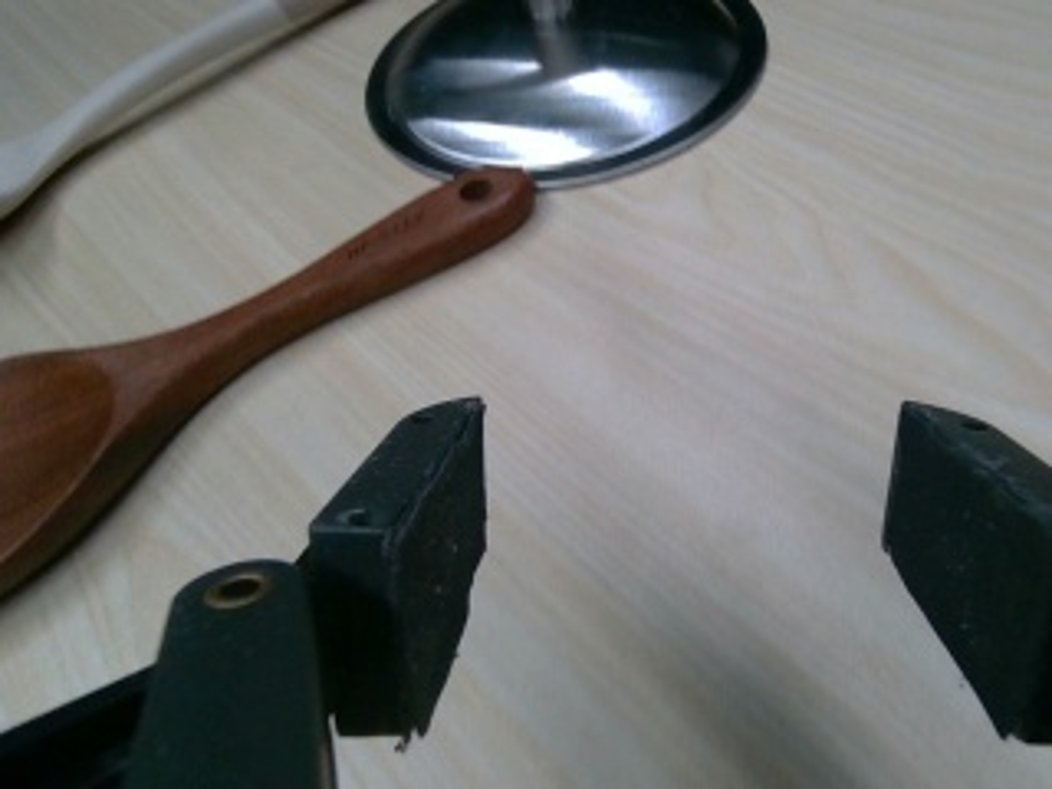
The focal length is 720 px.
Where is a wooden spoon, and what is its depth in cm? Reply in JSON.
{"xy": [50, 425], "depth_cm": 17.6}
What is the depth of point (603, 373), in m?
0.183
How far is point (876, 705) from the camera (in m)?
0.134
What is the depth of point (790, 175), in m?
0.217
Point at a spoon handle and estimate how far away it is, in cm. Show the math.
Position in the image: (169, 369)
Edges: (127, 390), (530, 196)
Apparent size = sqrt((530 - 127)**2 + (390 - 196)**2) = 447 px
Physical size ~ 11.7 cm
Depth = focal length * physical size / apparent size = 720 * 11.7 / 447 = 18.8 cm
